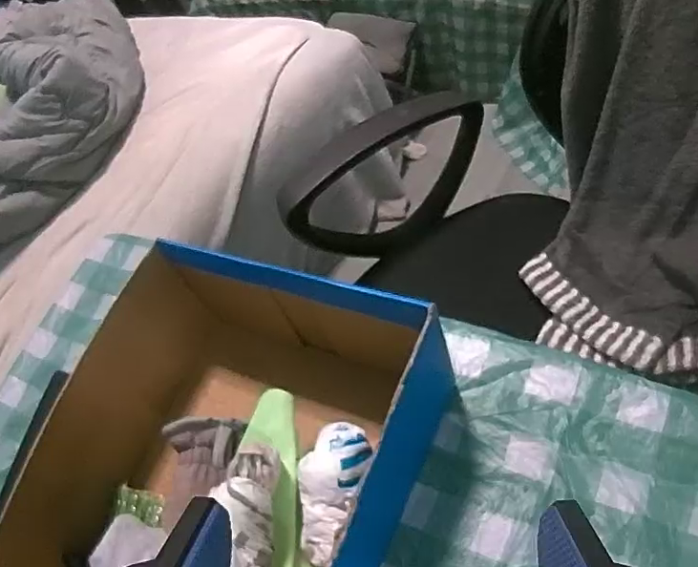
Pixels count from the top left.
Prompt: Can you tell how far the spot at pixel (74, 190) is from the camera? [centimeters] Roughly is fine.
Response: 114 centimeters from the camera.

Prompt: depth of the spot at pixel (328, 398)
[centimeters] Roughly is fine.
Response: Estimated at 44 centimeters.

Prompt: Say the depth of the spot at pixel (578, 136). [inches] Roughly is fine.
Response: It's roughly 26 inches from the lens.

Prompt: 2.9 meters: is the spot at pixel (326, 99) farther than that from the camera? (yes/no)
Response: no

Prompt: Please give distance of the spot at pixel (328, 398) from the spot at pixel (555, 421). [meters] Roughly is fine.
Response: It's about 0.17 meters.

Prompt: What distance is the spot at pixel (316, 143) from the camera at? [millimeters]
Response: Roughly 1215 millimeters.

